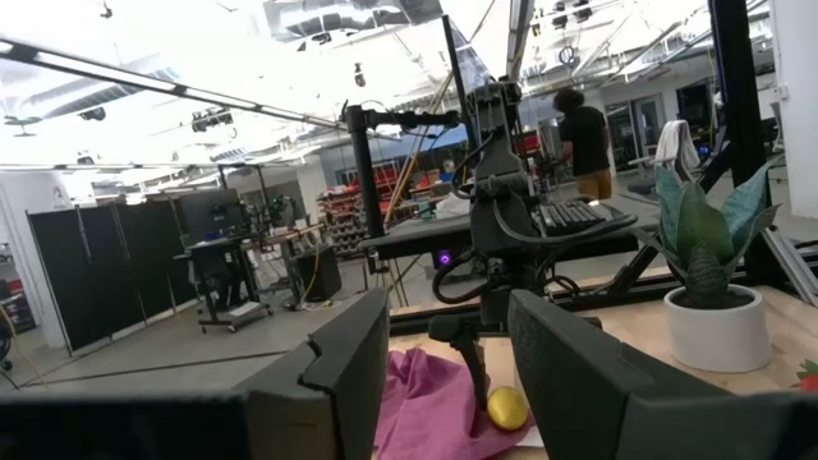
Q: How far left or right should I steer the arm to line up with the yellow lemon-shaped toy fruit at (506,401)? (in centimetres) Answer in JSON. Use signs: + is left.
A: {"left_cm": -8.4}
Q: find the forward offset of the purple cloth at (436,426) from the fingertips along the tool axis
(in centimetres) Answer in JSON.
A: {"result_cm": 25.1}
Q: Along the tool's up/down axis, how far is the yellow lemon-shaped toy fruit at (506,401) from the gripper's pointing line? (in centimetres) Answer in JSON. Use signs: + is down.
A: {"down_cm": 24.8}
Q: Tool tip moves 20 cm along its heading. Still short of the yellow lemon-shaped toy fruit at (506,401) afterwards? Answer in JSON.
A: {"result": true}
